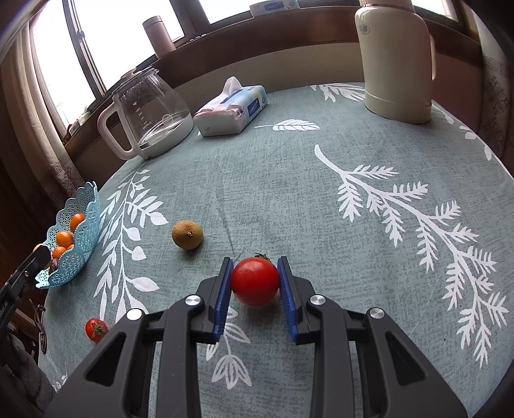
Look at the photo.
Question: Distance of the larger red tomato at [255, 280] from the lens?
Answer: 0.104 meters

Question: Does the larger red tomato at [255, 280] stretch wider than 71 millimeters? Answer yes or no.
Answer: no

